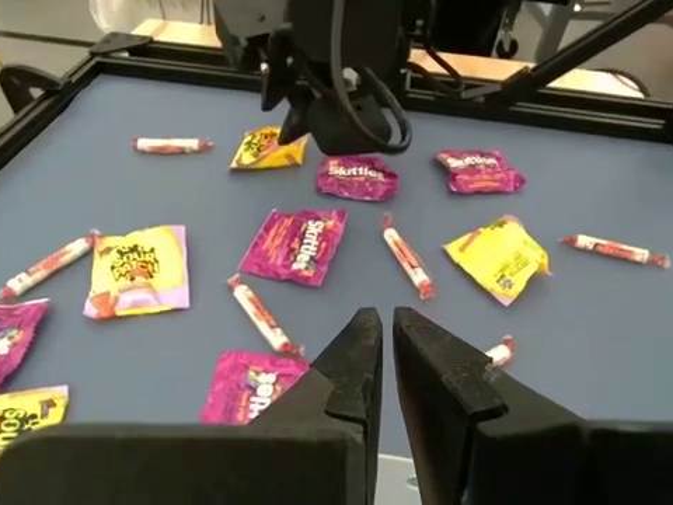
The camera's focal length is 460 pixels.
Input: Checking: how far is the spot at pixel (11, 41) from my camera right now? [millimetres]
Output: 2570 millimetres.
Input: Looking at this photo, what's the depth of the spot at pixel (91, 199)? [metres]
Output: 0.430 metres.
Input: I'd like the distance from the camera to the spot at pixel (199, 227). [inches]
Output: 16.1 inches.
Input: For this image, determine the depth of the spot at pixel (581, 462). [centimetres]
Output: 3.6 centimetres.
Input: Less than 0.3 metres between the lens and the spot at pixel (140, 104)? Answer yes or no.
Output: No.
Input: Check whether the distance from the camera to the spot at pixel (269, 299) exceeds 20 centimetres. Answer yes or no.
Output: Yes.
